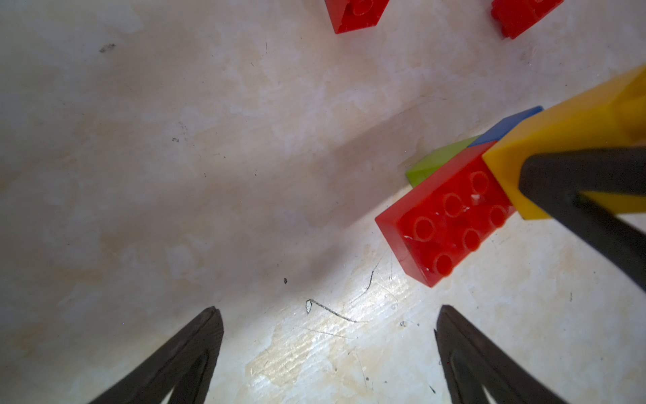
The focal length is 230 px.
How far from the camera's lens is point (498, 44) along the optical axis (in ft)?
0.593

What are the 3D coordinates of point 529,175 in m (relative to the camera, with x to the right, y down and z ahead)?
(0.074, -0.006, 0.082)

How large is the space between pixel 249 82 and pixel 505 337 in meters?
0.246

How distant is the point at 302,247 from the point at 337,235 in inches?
0.93

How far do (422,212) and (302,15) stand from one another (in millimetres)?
140

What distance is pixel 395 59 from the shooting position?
16.1 centimetres

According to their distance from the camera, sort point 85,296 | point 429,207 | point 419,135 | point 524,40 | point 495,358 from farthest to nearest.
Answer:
point 524,40 → point 419,135 → point 85,296 → point 429,207 → point 495,358

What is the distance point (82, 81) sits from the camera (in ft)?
0.398

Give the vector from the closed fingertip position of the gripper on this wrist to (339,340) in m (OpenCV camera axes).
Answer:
(0.009, 0.037, 0.048)

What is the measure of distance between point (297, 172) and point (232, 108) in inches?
2.07

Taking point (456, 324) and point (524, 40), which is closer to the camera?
point (456, 324)

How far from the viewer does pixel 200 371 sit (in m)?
0.082

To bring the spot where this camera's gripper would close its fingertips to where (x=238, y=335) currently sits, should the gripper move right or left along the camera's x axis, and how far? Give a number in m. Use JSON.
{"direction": "left", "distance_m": 0.051}

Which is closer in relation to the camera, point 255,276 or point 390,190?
point 255,276

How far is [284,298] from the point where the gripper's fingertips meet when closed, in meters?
0.050

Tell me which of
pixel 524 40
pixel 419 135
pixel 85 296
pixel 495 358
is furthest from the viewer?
pixel 524 40

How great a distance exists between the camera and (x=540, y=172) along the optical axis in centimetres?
7.8

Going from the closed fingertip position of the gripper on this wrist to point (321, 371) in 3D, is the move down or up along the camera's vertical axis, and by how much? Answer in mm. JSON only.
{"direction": "down", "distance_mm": 53}

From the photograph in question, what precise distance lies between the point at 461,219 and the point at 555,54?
209 millimetres

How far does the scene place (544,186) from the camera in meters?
0.079

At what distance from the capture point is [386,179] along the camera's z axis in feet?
0.509

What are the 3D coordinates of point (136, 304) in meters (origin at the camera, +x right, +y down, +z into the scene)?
(-0.102, 0.056, 0.122)

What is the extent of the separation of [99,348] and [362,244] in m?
0.152

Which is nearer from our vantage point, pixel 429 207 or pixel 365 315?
pixel 429 207

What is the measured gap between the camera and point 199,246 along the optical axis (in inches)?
5.10

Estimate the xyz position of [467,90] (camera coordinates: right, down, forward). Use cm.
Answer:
(10.8, -7.3, 17.2)

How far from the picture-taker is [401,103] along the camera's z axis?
160 mm
